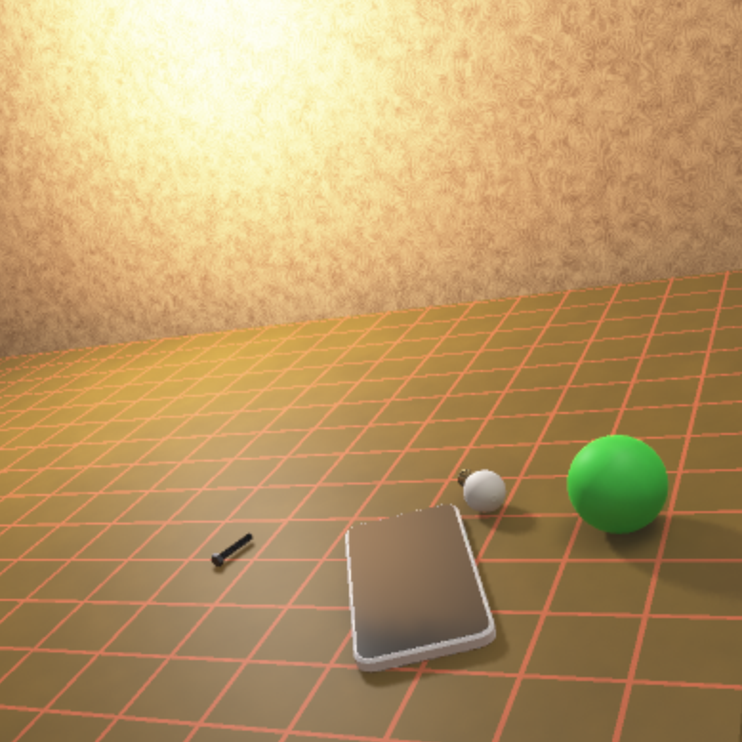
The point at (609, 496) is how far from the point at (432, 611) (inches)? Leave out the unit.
4.4
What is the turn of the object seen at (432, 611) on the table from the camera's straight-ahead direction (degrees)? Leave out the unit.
1
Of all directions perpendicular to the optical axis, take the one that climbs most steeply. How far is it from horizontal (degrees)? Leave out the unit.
72
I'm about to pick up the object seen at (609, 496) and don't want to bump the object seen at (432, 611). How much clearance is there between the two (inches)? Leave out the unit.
2.4
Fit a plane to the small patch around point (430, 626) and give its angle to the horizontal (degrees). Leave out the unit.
0
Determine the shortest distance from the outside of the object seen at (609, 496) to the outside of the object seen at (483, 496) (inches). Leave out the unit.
2.0
